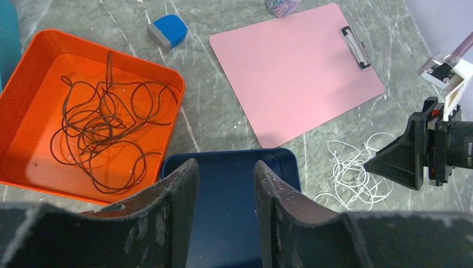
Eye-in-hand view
the navy tray at (223,247) distance from fingertips (inches)	9.4
remaining stroke from the jaw tips to the orange tray at (59,55) (inches)	8.4
the orange tray at (59,55) sideways correction (inches; count right as positive)	-9.6
